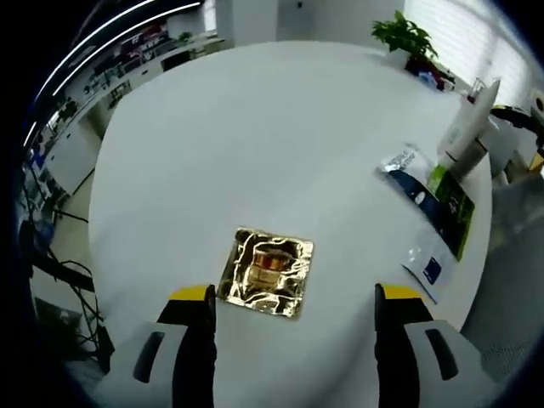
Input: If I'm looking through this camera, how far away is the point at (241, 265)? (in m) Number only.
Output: 0.133
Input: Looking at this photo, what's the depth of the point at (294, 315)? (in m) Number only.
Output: 0.116
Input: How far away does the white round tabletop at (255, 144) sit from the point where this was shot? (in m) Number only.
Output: 0.199
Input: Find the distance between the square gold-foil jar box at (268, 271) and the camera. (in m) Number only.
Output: 0.131
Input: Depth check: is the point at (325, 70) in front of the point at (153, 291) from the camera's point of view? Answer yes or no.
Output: no
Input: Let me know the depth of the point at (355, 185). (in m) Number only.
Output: 0.175
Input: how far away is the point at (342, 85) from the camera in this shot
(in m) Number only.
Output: 0.315
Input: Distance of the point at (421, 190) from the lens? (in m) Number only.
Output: 0.174
